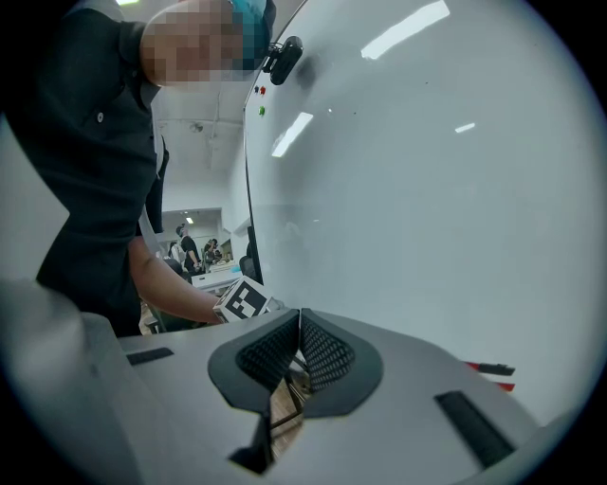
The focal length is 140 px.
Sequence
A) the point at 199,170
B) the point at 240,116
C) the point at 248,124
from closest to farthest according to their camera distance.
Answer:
the point at 248,124 < the point at 240,116 < the point at 199,170

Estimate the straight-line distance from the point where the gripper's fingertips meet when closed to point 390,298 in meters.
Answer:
0.10

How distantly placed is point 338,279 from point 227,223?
9.488ft

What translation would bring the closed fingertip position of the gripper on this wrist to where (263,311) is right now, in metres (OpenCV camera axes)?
(-0.058, 0.059, 0.104)

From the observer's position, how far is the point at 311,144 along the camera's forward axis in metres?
0.20

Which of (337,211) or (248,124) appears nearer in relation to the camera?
(337,211)

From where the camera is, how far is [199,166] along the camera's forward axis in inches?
95.46

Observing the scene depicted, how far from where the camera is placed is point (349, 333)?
0.07 meters

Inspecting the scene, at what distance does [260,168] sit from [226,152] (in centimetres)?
274.7

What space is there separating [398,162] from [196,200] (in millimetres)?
3702

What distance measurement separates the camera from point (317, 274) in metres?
0.23

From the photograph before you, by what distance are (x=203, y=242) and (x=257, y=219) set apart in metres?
3.80

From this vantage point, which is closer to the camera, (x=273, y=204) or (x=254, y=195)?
(x=273, y=204)

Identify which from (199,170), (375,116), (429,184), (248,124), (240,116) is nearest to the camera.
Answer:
(429,184)

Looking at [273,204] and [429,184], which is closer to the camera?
[429,184]

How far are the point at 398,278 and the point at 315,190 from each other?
6.29 inches

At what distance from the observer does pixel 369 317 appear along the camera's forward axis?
158 mm

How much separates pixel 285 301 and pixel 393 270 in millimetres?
289

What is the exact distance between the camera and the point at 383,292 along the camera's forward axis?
141mm

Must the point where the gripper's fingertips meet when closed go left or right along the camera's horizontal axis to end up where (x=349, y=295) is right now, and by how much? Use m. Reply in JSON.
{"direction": "right", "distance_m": 0.068}

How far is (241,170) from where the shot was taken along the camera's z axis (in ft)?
5.67

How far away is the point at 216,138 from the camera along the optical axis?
1.86m

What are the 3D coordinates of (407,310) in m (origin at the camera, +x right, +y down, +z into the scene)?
(0.105, 0.070, 0.119)

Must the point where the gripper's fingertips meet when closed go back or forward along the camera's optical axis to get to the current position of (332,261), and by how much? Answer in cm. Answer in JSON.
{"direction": "forward", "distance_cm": 9.5}

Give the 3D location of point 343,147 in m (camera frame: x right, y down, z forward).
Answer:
(0.049, -0.116, 0.155)

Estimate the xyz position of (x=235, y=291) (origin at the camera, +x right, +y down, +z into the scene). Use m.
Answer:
(-0.108, 0.080, 0.208)

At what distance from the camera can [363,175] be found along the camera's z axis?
0.14m
